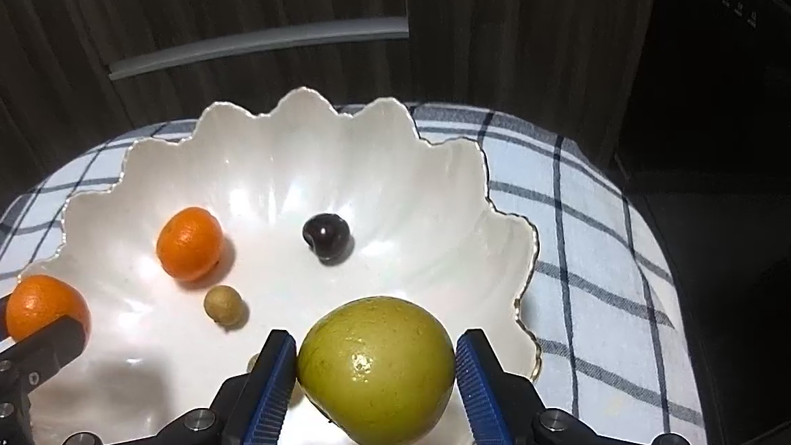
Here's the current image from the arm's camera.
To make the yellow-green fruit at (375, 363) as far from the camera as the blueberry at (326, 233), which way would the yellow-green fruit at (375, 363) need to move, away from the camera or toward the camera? away from the camera
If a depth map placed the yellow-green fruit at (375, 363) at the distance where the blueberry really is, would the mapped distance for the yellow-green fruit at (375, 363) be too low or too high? too high
